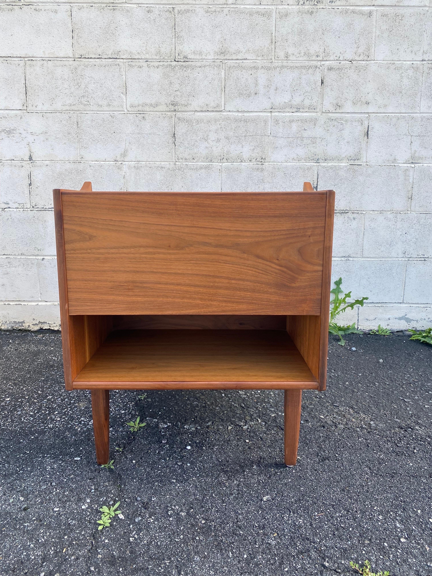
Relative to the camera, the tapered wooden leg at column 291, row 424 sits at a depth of 1.07 m.
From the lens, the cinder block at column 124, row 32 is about 1.87 m away.
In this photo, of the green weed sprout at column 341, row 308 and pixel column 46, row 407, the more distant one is the green weed sprout at column 341, row 308.
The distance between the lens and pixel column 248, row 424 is 1.30 m.
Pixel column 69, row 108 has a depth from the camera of 1.92 m.
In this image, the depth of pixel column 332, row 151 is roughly 1.94 m.
